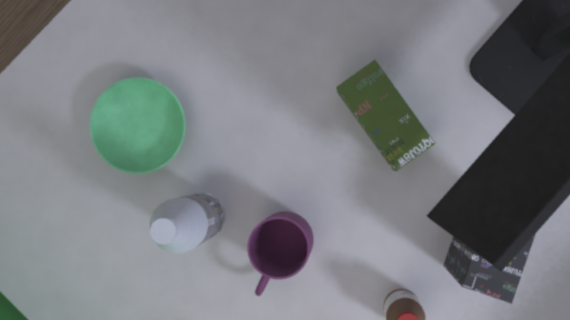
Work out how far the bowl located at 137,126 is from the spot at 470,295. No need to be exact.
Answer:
54cm
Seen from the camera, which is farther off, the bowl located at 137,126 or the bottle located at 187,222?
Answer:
the bowl
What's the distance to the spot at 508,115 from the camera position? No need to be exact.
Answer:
93cm
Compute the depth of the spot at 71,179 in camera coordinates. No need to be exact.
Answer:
99cm
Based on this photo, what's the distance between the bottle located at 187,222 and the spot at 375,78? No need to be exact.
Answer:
31cm
